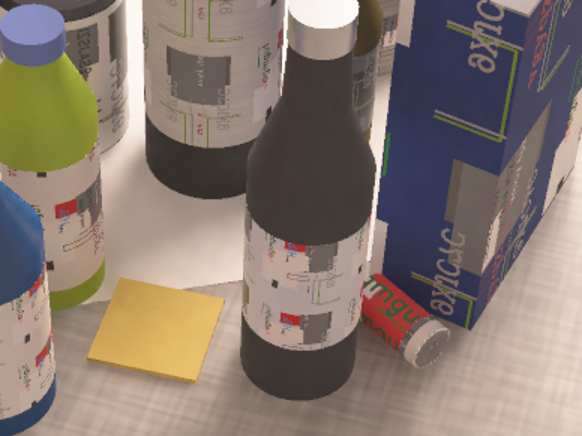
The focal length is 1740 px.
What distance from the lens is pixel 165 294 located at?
0.925 metres

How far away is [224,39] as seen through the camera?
0.899 meters

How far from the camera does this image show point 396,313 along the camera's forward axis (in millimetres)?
895

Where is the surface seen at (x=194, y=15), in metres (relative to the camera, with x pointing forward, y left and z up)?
(0.888, 0.049, 0.103)

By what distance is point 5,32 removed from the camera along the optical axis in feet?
2.660

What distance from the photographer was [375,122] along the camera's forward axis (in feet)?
3.387

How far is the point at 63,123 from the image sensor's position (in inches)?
32.81

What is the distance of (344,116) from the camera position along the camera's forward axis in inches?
30.33

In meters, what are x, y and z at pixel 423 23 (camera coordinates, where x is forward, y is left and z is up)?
(0.802, -0.061, 0.090)

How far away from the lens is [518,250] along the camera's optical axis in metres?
0.955
